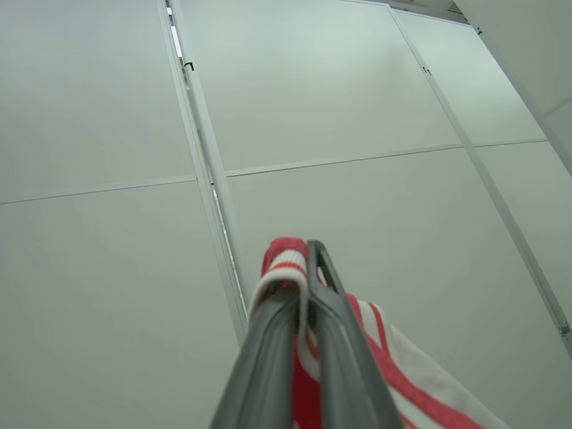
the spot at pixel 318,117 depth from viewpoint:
0.96 m
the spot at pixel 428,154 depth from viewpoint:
1.05 m
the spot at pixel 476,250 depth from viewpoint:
0.94 m
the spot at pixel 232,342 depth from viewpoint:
0.65 m
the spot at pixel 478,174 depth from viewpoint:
1.08 m
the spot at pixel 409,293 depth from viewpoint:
0.81 m
